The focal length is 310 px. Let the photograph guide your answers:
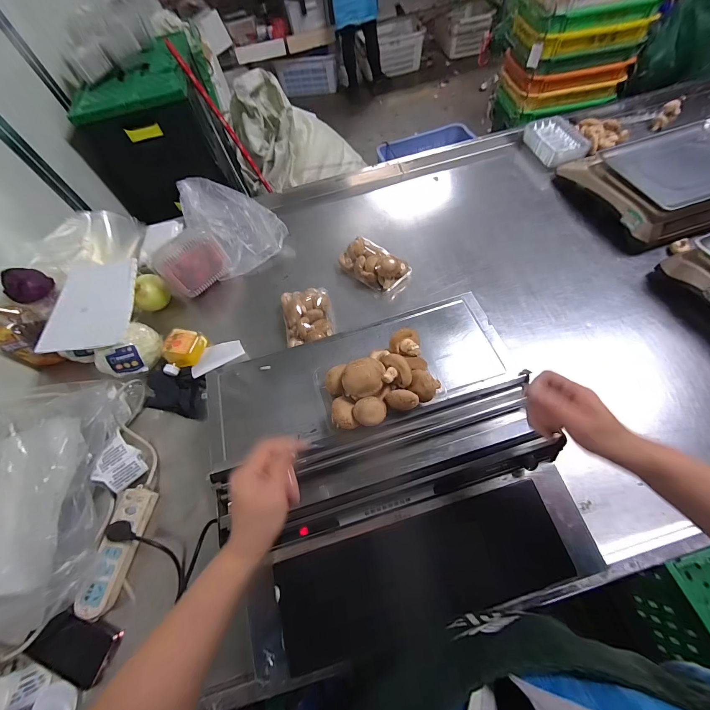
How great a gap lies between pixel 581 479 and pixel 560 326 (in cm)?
32.2

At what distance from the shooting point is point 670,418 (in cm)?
56.4

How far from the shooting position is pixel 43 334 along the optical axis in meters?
0.636

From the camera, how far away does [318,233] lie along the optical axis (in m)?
0.892

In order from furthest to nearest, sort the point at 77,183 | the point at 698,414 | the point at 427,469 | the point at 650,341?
the point at 77,183 > the point at 650,341 > the point at 698,414 > the point at 427,469

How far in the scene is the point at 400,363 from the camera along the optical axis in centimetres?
42.3

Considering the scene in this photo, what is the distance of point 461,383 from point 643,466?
22.5cm

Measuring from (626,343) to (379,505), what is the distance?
613 mm

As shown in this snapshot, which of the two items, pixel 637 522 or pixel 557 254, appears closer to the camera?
pixel 637 522

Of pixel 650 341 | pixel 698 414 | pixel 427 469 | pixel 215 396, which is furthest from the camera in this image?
pixel 650 341

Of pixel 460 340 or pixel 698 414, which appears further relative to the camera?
pixel 698 414

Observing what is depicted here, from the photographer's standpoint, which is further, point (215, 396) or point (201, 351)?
point (201, 351)

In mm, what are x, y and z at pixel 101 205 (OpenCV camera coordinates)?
(-958, -567, 1159)

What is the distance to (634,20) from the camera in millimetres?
1526

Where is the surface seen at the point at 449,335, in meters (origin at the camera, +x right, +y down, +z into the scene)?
(0.158, -0.033, 0.513)

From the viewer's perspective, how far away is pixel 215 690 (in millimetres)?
450

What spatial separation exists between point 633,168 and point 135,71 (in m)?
1.629

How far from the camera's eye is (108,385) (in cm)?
61.7

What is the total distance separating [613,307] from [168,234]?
1.145 meters

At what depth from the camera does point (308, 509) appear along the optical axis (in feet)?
1.257

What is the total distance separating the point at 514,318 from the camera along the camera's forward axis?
0.695 meters

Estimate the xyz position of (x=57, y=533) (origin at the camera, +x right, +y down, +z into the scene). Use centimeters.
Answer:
(-53.2, 32.0, 54.8)

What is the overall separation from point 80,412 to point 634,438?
2.893ft
